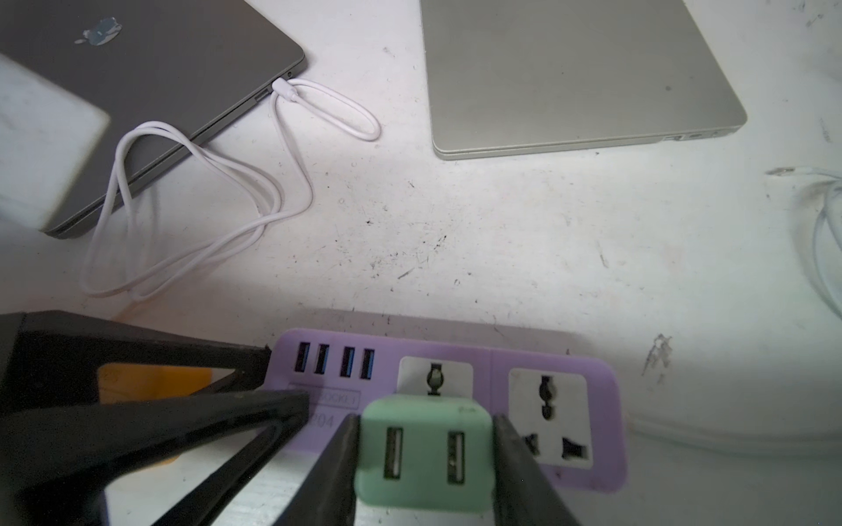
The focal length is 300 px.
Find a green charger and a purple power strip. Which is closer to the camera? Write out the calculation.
Green charger: pixel (425, 463), depth ≈ 8.1 cm
Purple power strip: pixel (340, 395), depth ≈ 13.2 cm
Compare the depths: 8.1 < 13.2
Closer: green charger
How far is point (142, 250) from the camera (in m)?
0.194
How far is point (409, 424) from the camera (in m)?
0.084
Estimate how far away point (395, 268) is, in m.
0.185
